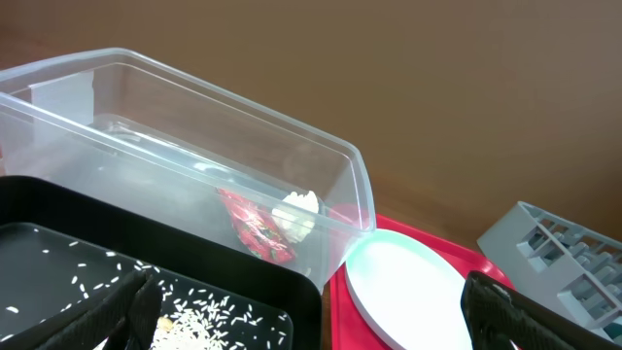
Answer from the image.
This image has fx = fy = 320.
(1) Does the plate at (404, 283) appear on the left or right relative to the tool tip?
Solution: The answer is right.
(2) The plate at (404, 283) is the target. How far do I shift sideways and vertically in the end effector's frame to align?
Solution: Shift 0.11m to the right and 0.21m down.
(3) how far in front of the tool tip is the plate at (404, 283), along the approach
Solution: 0.21m or so.
